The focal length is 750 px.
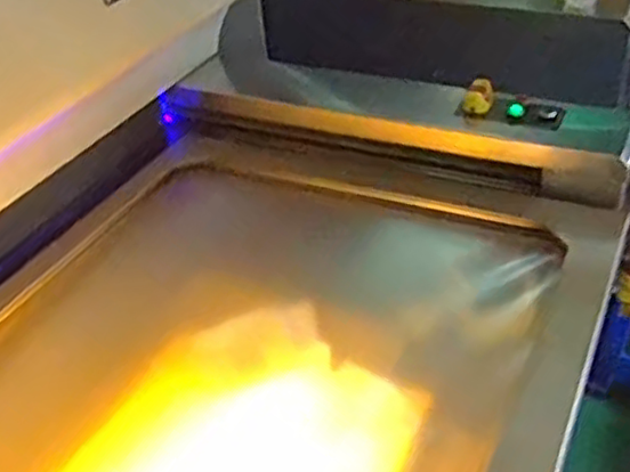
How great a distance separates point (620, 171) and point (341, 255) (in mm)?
474

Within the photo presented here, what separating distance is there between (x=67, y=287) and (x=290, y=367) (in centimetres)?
40.9

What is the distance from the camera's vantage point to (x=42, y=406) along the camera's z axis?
1.178 meters

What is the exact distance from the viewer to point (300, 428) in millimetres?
1055

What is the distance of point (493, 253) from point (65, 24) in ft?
2.329

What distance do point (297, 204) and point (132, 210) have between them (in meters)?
0.298

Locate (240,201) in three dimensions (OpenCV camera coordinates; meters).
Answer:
(-0.136, -0.063, 1.403)

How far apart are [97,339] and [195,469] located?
330mm

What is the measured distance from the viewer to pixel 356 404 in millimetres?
1076

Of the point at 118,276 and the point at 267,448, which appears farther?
the point at 118,276

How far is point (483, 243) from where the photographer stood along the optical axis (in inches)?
47.47

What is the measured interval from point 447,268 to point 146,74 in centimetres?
60.0

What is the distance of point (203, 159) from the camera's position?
1.432 meters

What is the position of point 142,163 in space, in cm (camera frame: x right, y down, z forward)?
(-31.5, -13.2, 140.6)

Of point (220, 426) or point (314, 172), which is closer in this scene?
point (220, 426)

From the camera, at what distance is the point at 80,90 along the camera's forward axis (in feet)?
3.401

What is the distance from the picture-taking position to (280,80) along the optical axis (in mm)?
1604

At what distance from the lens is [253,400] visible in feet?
3.619

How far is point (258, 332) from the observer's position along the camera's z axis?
4.048 feet

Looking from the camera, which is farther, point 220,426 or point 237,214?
point 237,214

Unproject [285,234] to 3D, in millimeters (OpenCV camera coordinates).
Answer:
(-50, -2, 1352)
